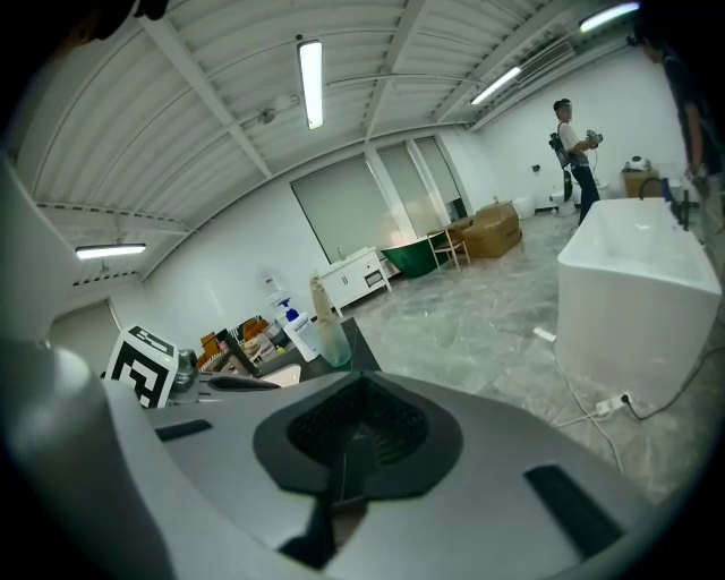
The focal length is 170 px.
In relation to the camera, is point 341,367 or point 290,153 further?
point 290,153

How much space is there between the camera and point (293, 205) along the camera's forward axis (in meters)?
2.60

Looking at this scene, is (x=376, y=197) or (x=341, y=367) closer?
(x=341, y=367)

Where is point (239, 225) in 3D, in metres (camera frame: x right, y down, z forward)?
(-2.166, -1.116, 2.462)

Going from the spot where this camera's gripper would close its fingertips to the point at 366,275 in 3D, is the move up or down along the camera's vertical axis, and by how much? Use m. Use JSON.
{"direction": "up", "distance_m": 0.274}

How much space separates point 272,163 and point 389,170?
206.5 cm

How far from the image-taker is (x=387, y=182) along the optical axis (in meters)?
2.78

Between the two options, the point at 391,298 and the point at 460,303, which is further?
the point at 391,298

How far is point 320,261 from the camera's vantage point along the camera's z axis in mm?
2871

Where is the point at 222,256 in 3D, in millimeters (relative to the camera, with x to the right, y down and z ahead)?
(-2528, -601, 2489)

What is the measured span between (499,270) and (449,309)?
86.3cm

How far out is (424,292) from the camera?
2090 millimetres

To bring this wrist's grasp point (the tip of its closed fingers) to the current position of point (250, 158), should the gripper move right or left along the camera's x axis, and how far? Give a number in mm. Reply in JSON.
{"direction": "left", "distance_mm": 1438}

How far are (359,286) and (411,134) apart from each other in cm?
325.3

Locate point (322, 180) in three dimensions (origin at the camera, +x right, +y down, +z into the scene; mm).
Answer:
(-752, -1953, 2679)

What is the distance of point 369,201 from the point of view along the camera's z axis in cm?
290.2

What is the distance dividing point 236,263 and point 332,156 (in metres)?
2.54

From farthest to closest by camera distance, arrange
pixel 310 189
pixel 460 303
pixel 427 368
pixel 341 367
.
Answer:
1. pixel 310 189
2. pixel 460 303
3. pixel 427 368
4. pixel 341 367

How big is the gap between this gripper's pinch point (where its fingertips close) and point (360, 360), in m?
0.24

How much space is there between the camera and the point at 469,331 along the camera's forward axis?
1151mm

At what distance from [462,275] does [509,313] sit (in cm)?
99.4

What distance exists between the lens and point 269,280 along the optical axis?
255.4cm

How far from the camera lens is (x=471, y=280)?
1.79 meters

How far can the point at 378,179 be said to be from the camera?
109.68 inches

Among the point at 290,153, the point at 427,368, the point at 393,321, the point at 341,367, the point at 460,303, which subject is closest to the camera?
the point at 341,367

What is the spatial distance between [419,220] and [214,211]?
145.91 inches

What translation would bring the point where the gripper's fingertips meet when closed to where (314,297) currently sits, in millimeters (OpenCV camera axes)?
(-84, -40, 193)
